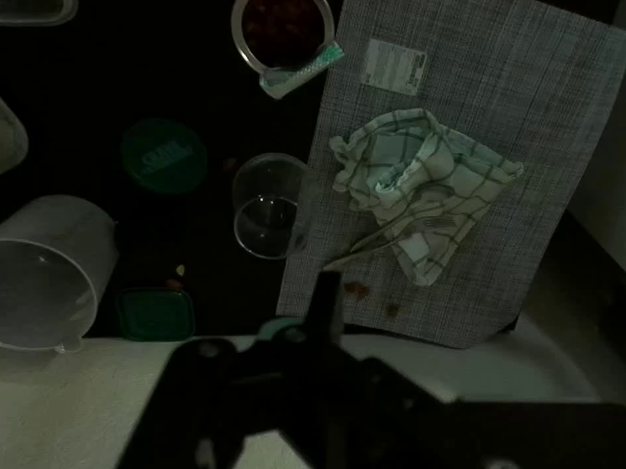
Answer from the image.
Q1. Would a ruler show the green lid at (163, 150) as wider than 20cm?
A) No
B) Yes
A1. A

